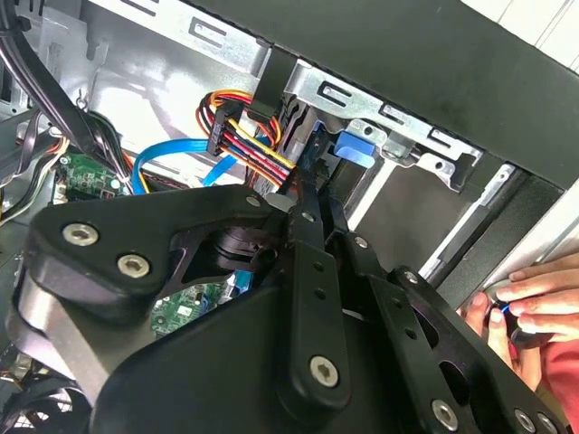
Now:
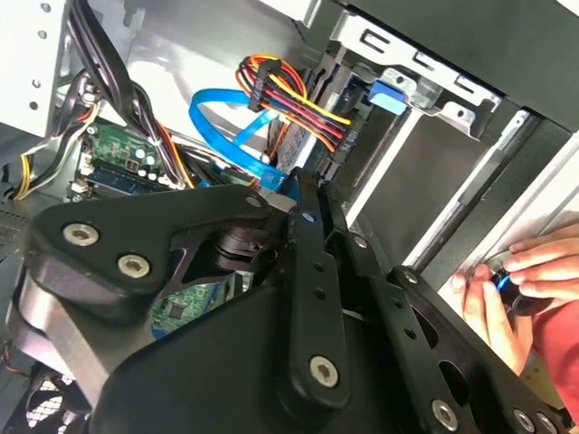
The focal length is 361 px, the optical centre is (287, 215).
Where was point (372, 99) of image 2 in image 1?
[338, 152]
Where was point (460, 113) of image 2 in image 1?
[439, 165]
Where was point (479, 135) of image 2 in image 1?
[460, 187]
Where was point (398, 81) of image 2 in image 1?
[366, 132]
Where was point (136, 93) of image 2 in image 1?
[100, 129]
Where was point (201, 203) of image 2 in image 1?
on the gripper
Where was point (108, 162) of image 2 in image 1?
[83, 192]
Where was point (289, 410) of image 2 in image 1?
on the gripper
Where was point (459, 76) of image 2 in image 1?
[432, 129]
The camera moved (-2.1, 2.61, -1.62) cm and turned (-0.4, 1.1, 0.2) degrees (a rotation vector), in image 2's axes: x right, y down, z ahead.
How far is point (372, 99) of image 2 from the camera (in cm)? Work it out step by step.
In image 1: (338, 152)
Lens distortion: small
With the camera's turn undone = (338, 152) rotated by (0.4, -1.1, -0.2) degrees = (331, 149)
Parallax in y = 149 - 99 = 50 px
Pixels from centre = 149 - 215 = -66 px
Depth = (focal length * move down - pixels from centre * move ahead) / parallax = (361 * 2.61 - (-66) * (-1.62)) / 50 = (942.21 - 106.92) / 50 = 835.29 / 50 = 16.7 cm
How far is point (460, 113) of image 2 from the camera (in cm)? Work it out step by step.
In image 1: (439, 165)
Lens distortion: small
With the camera's turn undone = (439, 165) rotated by (0.4, -1.1, -0.2) degrees = (431, 162)
Parallax in y = 162 - 113 = 49 px
Pixels from centre = 162 - 215 = -53 px
Depth = (focal length * move down - pixels from centre * move ahead) / parallax = (361 * 2.61 - (-53) * (-1.62)) / 49 = (942.21 - 85.86) / 49 = 856.35 / 49 = 17.5 cm
